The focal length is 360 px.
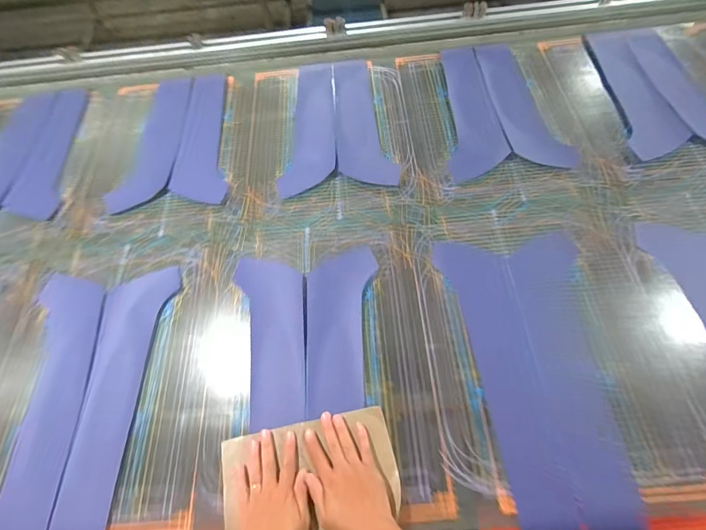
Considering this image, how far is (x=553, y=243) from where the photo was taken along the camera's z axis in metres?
0.726

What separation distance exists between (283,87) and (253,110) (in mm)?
112

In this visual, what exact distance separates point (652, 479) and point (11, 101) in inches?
70.91

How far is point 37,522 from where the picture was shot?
55.5cm

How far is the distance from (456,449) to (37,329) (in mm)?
818

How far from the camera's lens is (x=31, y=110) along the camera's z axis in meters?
1.085

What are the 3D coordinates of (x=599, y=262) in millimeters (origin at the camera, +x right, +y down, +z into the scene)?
(477, -6, 701)

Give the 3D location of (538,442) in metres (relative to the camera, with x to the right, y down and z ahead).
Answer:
(0.296, 0.284, 0.579)

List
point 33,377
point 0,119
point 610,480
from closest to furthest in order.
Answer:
1. point 610,480
2. point 33,377
3. point 0,119

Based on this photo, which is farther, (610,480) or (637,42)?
(637,42)

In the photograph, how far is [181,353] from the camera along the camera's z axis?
0.672 meters

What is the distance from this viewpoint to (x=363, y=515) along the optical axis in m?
0.489

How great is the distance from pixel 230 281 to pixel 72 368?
0.317m

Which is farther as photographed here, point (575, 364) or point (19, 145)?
point (19, 145)

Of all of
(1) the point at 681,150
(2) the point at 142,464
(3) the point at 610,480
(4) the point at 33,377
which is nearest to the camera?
(3) the point at 610,480

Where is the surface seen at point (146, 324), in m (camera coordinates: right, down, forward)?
(-0.395, 0.114, 0.694)

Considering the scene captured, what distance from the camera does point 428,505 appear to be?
0.536 metres

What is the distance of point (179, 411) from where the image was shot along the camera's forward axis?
0.627 m

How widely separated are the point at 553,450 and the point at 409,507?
242 mm

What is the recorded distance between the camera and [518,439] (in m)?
0.593

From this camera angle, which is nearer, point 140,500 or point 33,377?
point 140,500

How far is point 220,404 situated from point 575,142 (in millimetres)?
944

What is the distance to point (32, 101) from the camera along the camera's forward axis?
1107 millimetres
